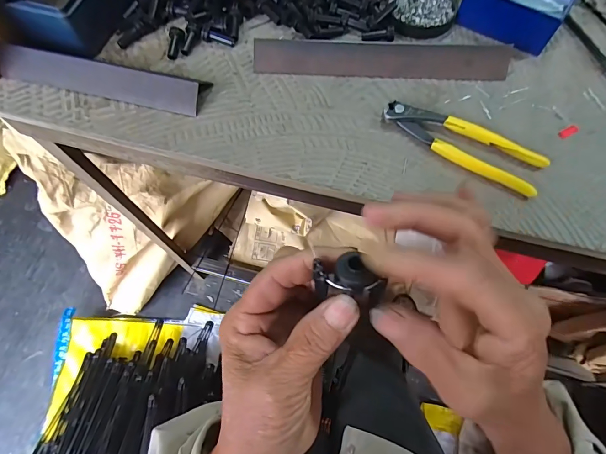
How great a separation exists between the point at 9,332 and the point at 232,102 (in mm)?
1245

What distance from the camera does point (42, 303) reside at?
1.154 meters

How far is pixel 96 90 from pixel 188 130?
128 mm

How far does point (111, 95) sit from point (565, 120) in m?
0.496

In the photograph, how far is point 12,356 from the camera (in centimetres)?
107.2

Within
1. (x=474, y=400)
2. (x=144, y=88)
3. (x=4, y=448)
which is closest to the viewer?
(x=474, y=400)

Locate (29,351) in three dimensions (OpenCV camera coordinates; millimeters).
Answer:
(-835, 380, 1092)

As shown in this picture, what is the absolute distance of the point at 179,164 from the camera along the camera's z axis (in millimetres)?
423

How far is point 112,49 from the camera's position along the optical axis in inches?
17.10

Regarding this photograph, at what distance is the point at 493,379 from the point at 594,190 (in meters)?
0.294

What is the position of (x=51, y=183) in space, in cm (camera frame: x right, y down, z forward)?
(-45.0, -7.8, 63.9)

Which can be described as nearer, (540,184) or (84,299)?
(540,184)

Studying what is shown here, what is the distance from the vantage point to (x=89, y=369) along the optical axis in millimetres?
1011

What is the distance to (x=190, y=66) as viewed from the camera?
422 mm

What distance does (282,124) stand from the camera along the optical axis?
1.254 ft

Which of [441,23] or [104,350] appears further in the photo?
[104,350]

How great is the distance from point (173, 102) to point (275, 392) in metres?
0.336

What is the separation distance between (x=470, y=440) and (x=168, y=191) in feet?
2.322

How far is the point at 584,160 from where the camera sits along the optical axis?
35.9 centimetres

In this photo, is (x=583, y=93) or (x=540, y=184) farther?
(x=583, y=93)

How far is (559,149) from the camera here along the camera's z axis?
36.4cm

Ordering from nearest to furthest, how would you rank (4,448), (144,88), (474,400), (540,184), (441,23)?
(474,400), (540,184), (144,88), (441,23), (4,448)

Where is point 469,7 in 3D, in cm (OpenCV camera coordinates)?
(20.0, -26.4, 42.9)
